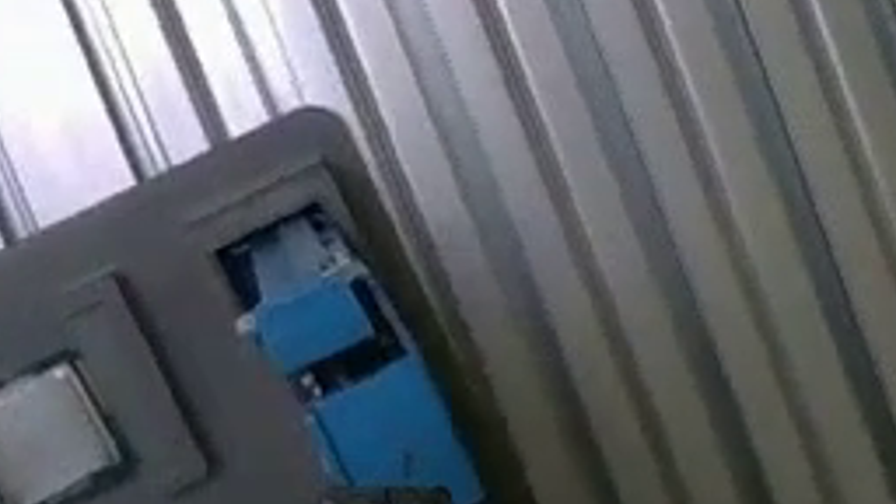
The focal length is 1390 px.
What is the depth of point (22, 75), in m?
0.37
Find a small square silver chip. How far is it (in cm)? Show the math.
Pixel: (43, 439)
Edge pixels: (9, 381), (72, 494)
Apparent span = √((72 − 9)² + (494 − 381)²) = 129 px
Physical span ≈ 3.4 cm
Depth = focal length × physical span / apparent span = 1390 × 3.4 / 129 = 36.6 cm
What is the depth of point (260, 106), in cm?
36.9
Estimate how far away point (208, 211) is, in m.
0.36
